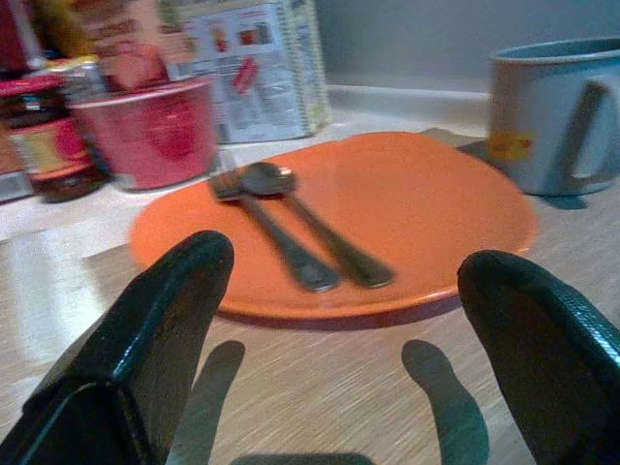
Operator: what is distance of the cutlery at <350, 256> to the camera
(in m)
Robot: That's 0.188 metres.
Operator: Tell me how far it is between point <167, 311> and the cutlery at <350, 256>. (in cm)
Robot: 12.6 centimetres
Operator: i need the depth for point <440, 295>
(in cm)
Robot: I'd estimate 14.6 centimetres.
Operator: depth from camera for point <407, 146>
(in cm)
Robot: The camera is 30.3 centimetres from point <407, 146>.
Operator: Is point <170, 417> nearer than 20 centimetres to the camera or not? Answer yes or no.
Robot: Yes.
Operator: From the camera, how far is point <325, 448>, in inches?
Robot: Approximately 4.5 inches.
